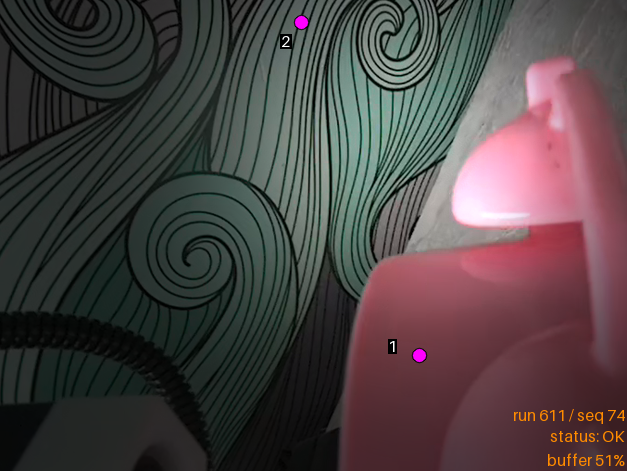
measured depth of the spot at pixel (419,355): 83mm
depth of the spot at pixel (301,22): 671mm
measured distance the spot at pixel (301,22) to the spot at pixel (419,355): 623mm
